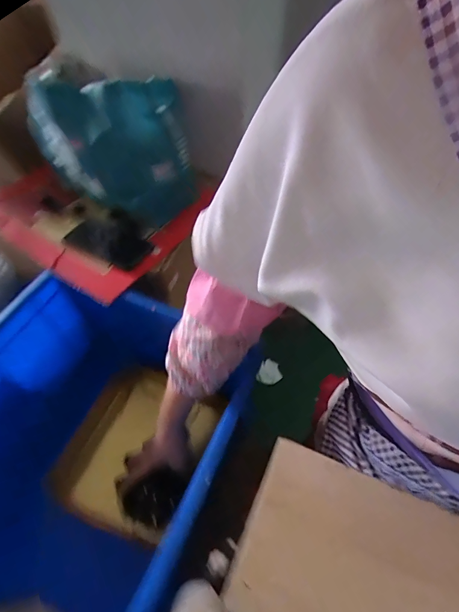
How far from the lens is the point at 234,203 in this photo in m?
0.245

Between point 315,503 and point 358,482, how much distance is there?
1.91 inches

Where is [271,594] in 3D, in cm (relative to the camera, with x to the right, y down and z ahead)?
(3.4, 22.8, 26.5)

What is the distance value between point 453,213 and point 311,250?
0.073m

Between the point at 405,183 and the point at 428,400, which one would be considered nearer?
the point at 405,183

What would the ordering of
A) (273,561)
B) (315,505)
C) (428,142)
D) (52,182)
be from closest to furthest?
(428,142)
(273,561)
(315,505)
(52,182)

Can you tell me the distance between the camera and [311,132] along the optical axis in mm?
176

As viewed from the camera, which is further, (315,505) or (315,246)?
(315,505)

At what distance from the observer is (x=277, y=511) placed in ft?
0.994

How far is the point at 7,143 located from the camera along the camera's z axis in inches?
30.12

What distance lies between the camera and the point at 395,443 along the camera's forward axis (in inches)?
13.62

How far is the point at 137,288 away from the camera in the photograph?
0.580 metres

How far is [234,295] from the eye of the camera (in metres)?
0.337

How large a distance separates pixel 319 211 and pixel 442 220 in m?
0.062

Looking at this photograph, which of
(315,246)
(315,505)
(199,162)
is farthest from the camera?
(199,162)

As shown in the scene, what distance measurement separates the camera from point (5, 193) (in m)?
0.714

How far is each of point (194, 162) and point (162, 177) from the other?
0.217 feet

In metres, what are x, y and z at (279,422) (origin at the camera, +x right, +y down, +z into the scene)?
(0.111, 0.258, 0.743)

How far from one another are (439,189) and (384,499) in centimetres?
28.3

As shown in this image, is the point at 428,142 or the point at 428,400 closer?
the point at 428,142

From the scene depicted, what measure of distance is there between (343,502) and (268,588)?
0.318 feet

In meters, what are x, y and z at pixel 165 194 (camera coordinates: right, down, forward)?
(-0.115, -0.203, 0.608)

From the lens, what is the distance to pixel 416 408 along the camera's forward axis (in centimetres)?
21.1
